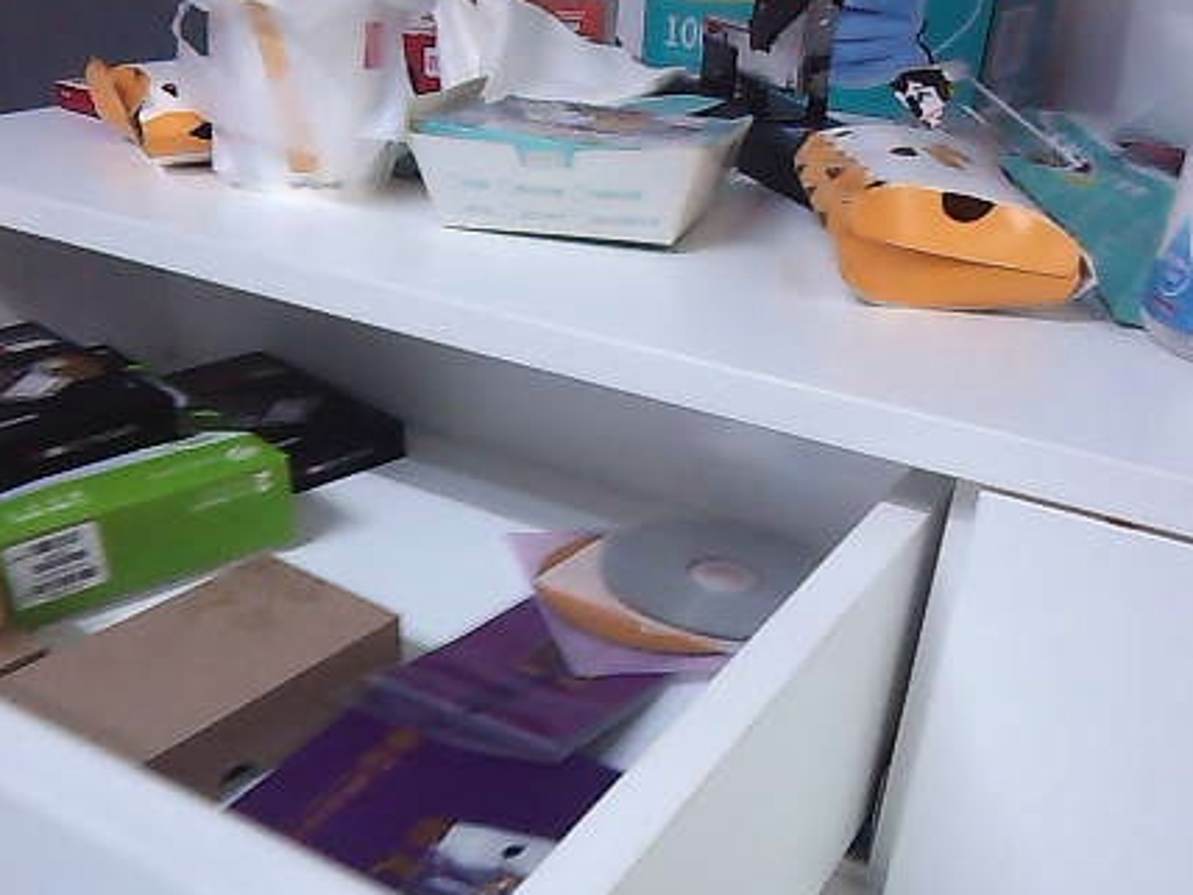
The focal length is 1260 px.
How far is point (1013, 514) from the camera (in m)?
0.393
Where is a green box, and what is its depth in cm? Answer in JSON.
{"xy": [87, 539], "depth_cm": 53.5}
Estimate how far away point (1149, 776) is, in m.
0.408
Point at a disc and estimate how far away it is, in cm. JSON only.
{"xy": [712, 578], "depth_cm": 59.1}
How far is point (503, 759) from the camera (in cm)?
45.5
